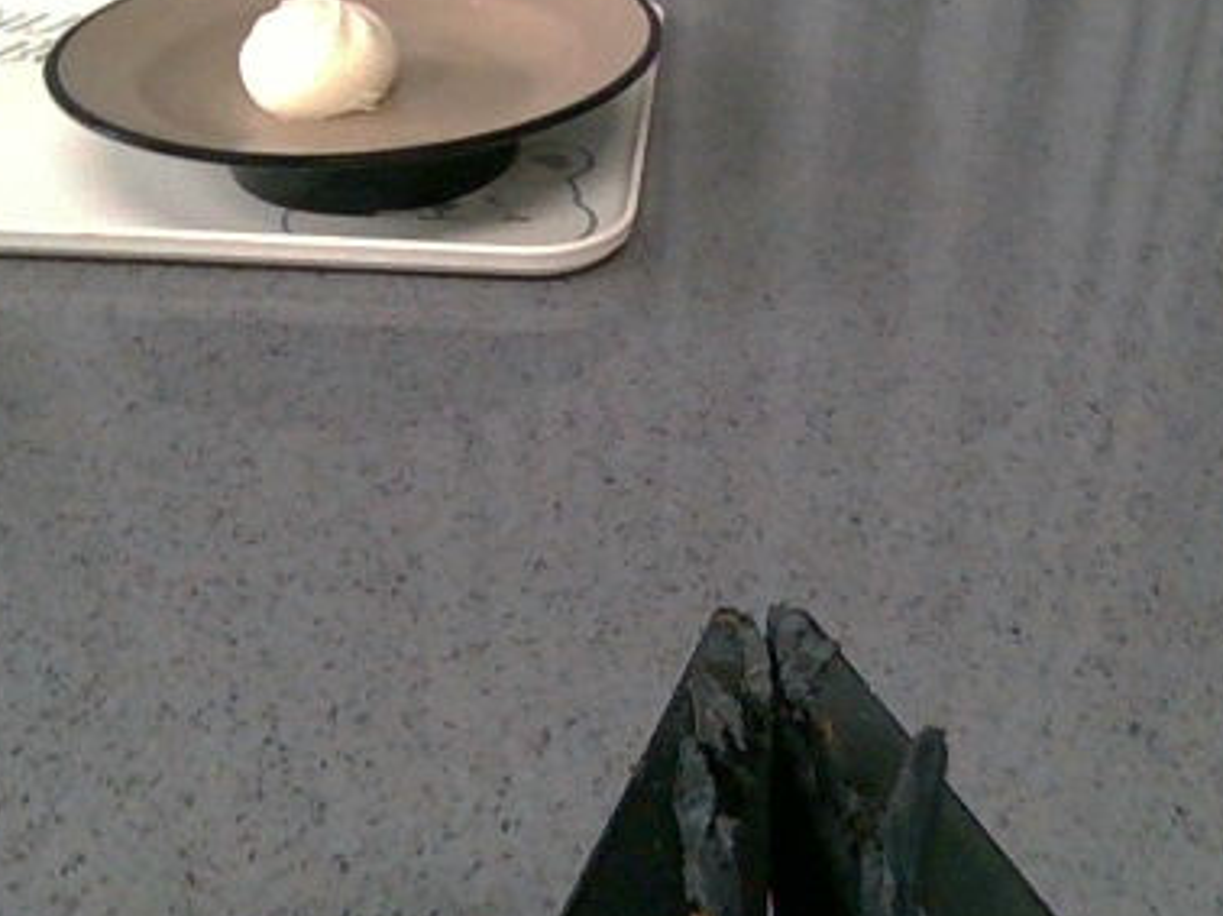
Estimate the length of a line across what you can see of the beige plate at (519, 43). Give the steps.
Real size ≈ 21.9 cm
Opposite edges: (46, 62), (654, 47)
Size in the image = √((654 − 46)² + (62 − 47)²) = 608 px
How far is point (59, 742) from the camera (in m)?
0.267
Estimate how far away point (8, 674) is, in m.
0.284
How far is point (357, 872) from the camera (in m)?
0.241
